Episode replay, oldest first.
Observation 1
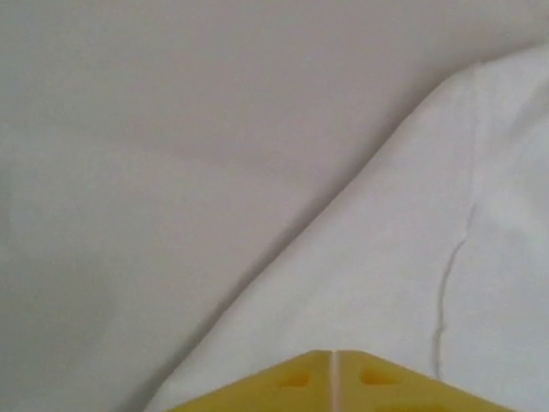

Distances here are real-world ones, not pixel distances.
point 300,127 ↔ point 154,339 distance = 85 mm.
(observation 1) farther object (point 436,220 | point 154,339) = Point 436,220.
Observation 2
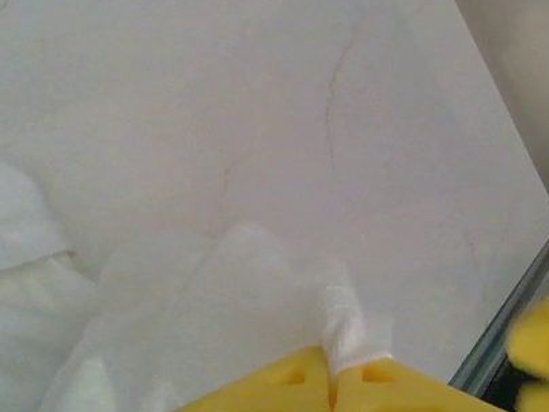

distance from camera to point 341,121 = 470 mm.
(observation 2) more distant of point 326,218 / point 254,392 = Point 326,218.
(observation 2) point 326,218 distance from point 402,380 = 359 mm.
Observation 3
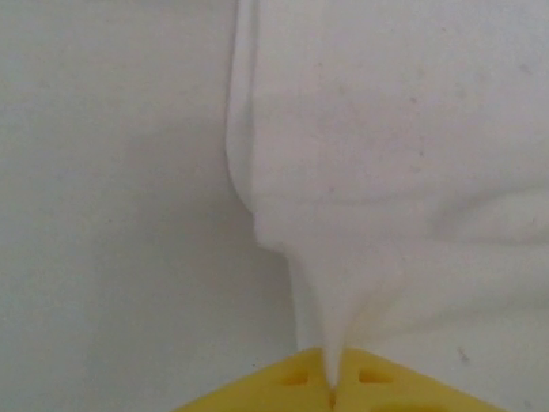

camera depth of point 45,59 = 145 mm.
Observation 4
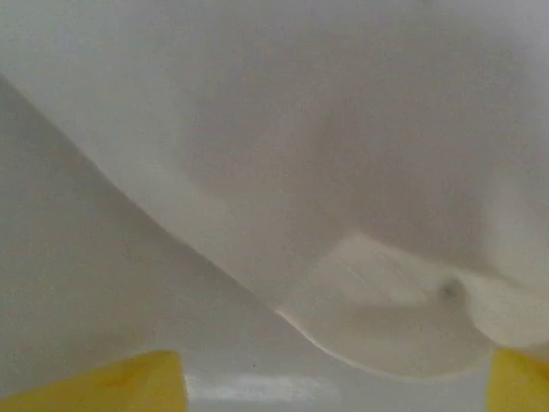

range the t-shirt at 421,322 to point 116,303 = 68 mm.
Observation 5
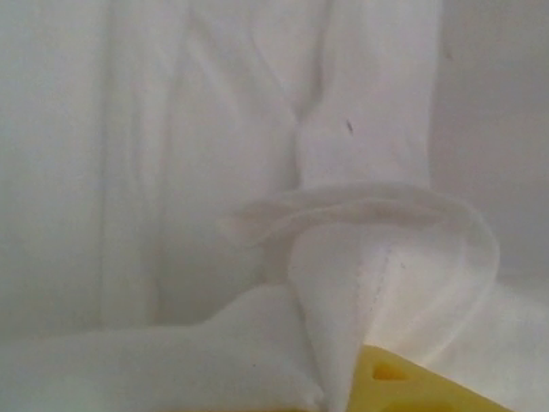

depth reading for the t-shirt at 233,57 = 263 mm.
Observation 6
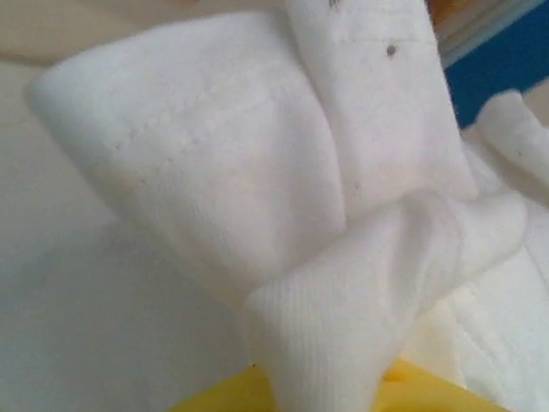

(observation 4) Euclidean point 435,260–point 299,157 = 41 mm.
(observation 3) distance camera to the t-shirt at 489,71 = 165 mm.
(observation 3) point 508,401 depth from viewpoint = 178 mm.
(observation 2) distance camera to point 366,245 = 456 mm.
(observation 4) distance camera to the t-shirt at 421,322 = 123 mm.
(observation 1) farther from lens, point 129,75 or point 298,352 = Point 298,352.
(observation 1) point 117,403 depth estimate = 162 mm.
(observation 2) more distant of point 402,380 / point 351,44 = Point 351,44.
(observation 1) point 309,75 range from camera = 192 mm.
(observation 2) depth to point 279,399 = 75 mm.
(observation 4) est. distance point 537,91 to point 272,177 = 70 mm.
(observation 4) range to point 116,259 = 99 mm.
